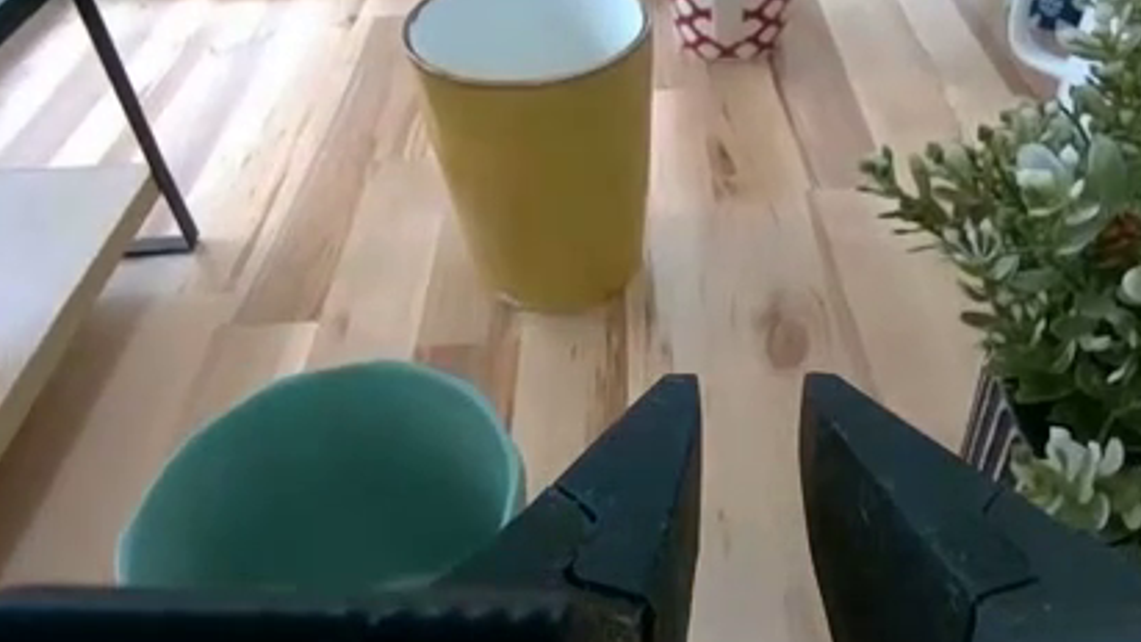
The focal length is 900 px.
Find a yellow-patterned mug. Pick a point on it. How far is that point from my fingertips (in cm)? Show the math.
Where the fingertips would meet: at (762, 417), depth ≈ 11.0 cm
Yellow-patterned mug: at (527, 34), depth ≈ 35.4 cm
Ahead = object depth - fingertip depth = 35.4 - 11.0 = 24.4 cm
Right of the fingertips ≈ -7.0 cm
Down from the fingertips ≈ -10.8 cm
Distance = sqrt(ahead^2 + right^2 + down^2) = sqrt(24.4^2 + (-7.0)^2 + (-10.8)^2) = 27.6 cm
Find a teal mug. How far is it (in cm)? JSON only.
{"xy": [344, 488], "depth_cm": 24.4}
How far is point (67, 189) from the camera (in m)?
0.384
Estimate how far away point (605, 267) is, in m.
0.377
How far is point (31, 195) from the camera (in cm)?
38.1
